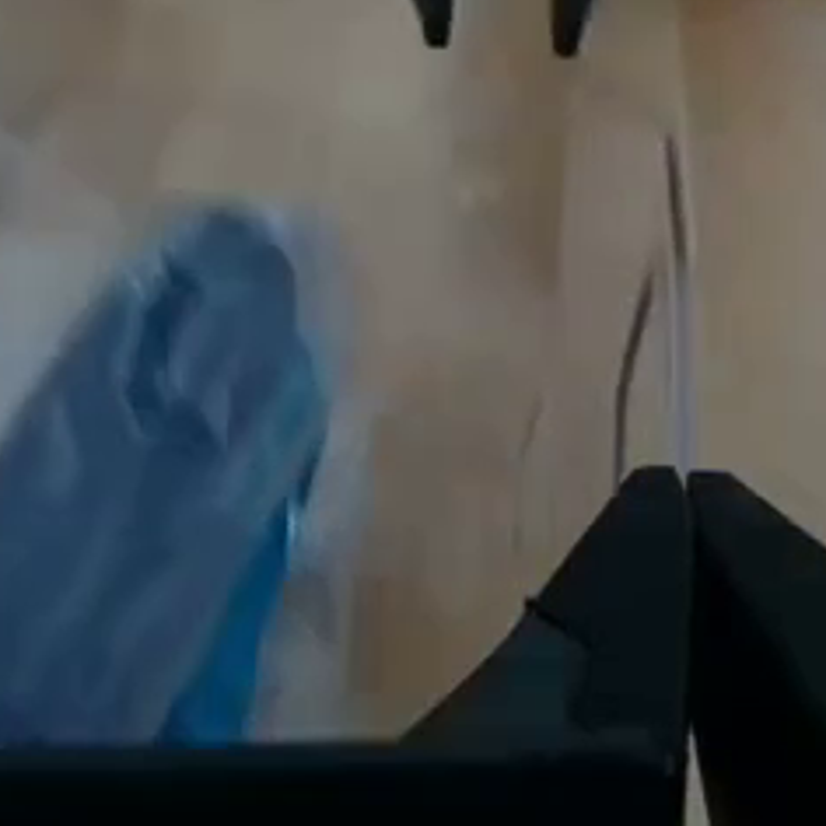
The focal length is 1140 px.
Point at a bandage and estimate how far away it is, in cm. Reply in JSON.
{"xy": [92, 526], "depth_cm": 18.0}
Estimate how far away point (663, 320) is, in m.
0.34
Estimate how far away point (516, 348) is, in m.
0.33
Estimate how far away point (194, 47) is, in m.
0.41
